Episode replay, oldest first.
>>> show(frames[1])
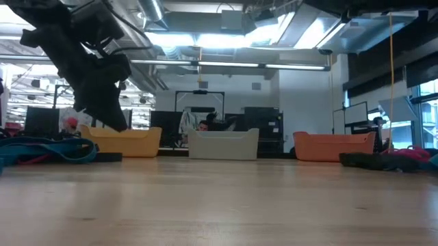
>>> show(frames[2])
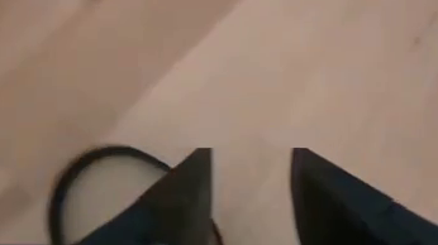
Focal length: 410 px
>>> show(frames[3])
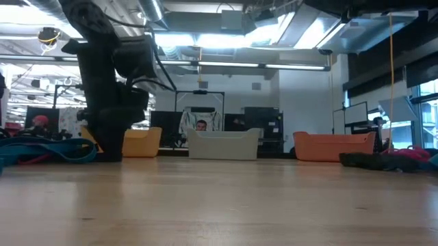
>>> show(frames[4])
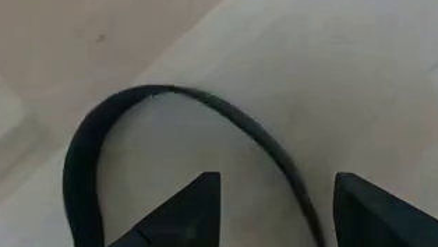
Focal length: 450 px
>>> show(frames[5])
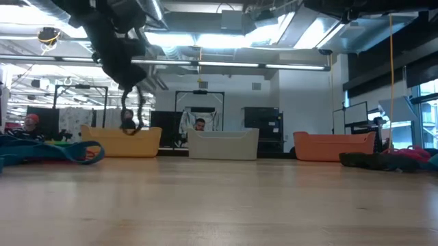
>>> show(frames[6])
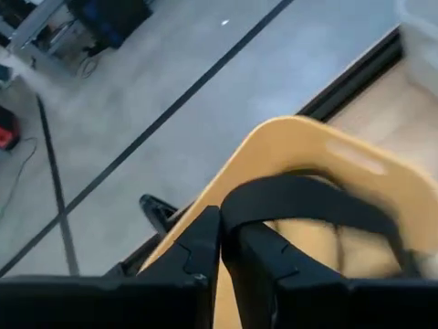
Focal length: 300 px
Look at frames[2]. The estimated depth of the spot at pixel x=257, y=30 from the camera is 18.5 cm.
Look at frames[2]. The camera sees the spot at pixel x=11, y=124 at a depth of 16.1 cm.
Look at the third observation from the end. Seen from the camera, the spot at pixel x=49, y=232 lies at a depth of 12.1 cm.
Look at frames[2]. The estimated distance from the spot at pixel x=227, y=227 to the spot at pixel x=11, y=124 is 9.5 cm.
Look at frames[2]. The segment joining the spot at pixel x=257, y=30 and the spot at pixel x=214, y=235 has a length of 9.0 cm.
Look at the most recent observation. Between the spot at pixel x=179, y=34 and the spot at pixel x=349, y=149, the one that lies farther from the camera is the spot at pixel x=179, y=34.
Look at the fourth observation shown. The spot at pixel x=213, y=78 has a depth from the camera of 11.2 cm.
